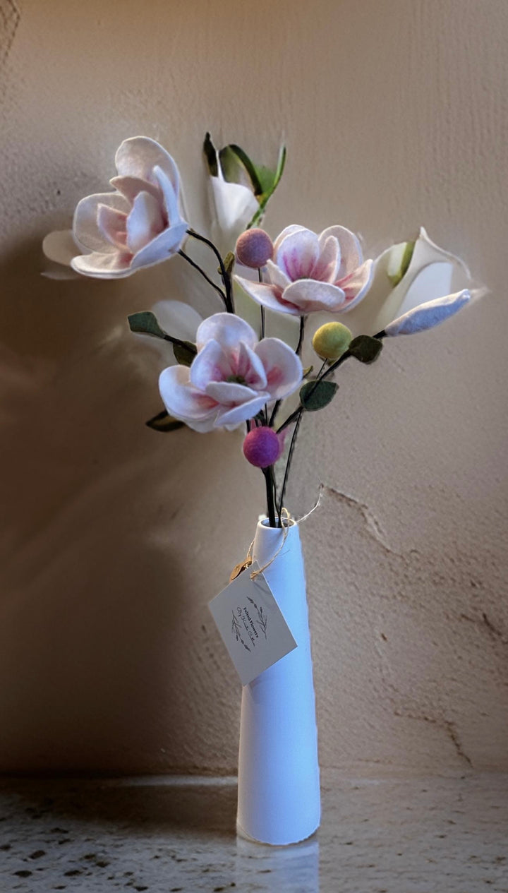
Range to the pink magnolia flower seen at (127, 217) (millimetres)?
The camera is 762 millimeters from the pink magnolia flower seen at (127, 217).
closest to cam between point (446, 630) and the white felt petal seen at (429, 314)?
The white felt petal seen at (429, 314) sits closer.
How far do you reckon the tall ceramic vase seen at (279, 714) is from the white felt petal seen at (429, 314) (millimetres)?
Roughly 309 millimeters in a straight line.
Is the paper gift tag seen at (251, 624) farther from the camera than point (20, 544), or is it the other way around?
That would be point (20, 544).
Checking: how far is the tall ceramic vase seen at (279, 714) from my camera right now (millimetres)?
That's 809 millimeters.
